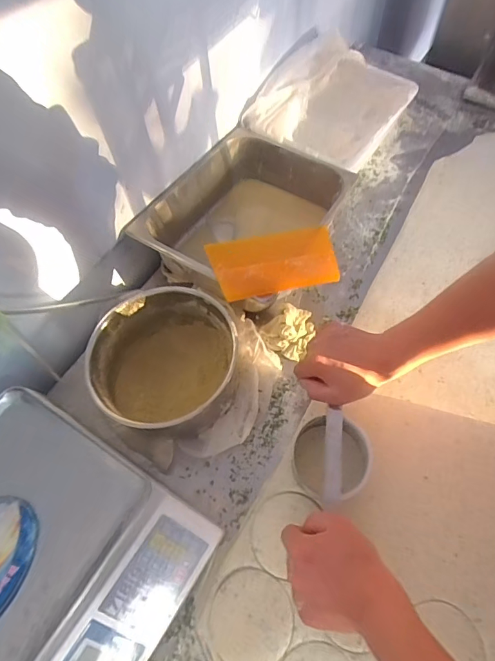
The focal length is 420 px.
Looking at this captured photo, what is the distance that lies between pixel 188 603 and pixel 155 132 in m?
0.634

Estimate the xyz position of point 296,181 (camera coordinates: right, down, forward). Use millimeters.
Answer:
(96, -288, 796)

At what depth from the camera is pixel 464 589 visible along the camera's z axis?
0.522 m

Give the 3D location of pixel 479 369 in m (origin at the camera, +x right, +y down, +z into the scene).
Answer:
(0.366, 0.060, 0.645)

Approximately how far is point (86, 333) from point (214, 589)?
426 mm

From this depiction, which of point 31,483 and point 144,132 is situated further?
point 31,483

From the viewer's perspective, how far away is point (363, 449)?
595 millimetres

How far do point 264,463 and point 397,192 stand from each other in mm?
603

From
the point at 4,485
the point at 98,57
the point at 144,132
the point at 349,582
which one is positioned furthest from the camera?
the point at 4,485

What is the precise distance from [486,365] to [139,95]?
650 mm

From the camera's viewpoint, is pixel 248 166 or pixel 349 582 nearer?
pixel 349 582

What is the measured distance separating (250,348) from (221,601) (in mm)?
329

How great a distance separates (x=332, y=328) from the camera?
1.855 ft

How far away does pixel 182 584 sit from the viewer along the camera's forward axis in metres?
0.546

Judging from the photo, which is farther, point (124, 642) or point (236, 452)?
point (236, 452)

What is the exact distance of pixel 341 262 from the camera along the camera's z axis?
2.491ft

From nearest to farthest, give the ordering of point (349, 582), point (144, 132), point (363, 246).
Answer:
point (349, 582)
point (144, 132)
point (363, 246)

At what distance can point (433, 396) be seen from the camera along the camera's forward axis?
2.067ft

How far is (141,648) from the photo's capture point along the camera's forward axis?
0.506m

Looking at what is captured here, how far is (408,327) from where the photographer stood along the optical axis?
0.501m

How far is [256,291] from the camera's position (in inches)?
23.83

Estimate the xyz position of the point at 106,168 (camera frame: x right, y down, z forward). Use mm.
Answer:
(-194, -227, 591)

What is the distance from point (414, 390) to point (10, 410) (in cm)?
61.1
